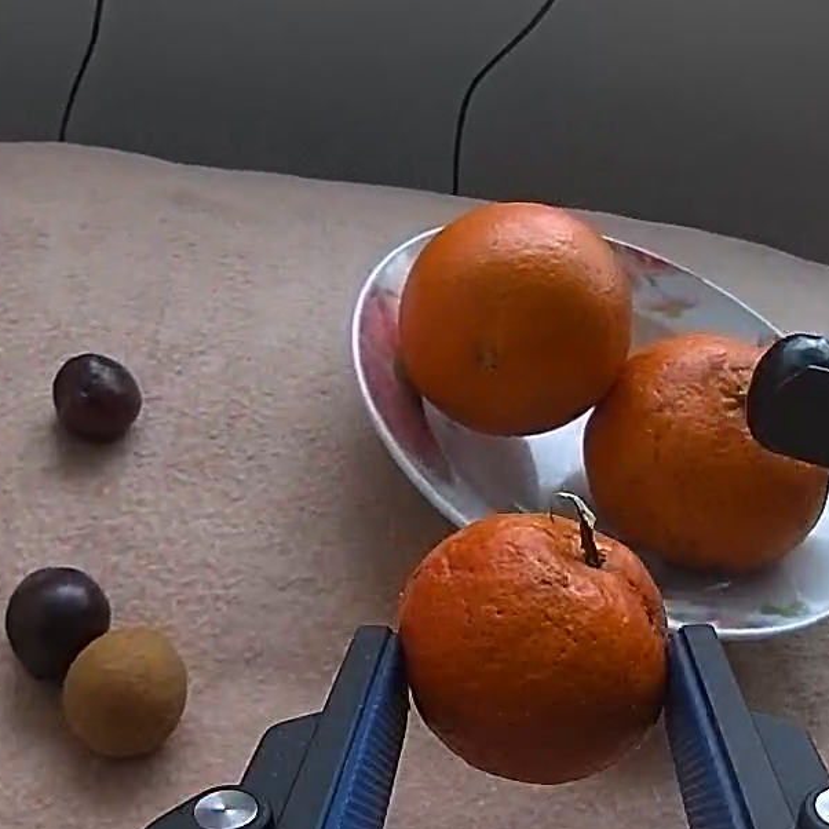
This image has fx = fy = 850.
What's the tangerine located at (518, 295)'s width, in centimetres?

Something like 6.1 centimetres.

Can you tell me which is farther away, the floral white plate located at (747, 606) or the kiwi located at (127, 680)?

That's the floral white plate.

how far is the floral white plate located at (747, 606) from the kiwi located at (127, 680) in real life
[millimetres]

The distance is about 153 millimetres.

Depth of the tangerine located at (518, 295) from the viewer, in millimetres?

Maybe 207 millimetres.

